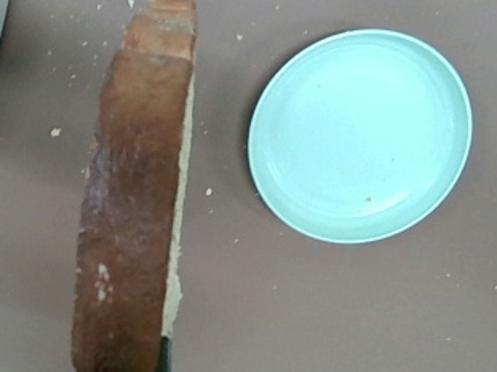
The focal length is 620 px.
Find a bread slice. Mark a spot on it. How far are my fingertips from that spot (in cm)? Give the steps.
Where the fingertips would meet: pixel (126, 371), depth ≈ 16.4 cm
Bread slice: pixel (130, 235), depth ≈ 11.6 cm
Forward = object depth − fingertip depth = 11.6 − 16.4 = -4.8 cm
Right of the fingertips ≈ 0.4 cm
Down from the fingertips ≈ -4.4 cm
Distance = √(forward² + right² + down²) = √((-4.8)² + 0.4² + (-4.4)²) = 6.5 cm
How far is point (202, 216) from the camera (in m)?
0.588
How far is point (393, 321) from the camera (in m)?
0.626
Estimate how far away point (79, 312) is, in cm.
12.3
